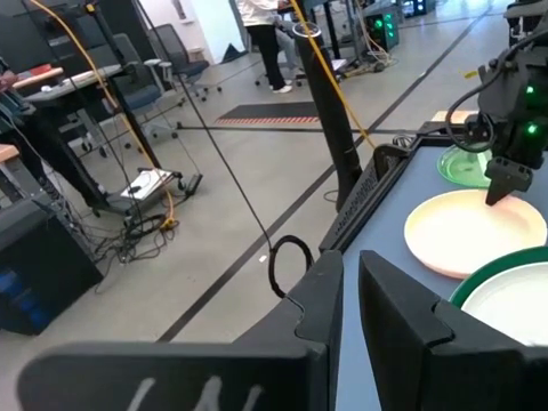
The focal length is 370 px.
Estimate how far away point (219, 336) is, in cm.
169.8
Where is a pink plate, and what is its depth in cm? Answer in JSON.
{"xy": [462, 233], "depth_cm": 54.0}
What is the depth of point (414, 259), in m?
0.529
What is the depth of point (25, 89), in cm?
241.6
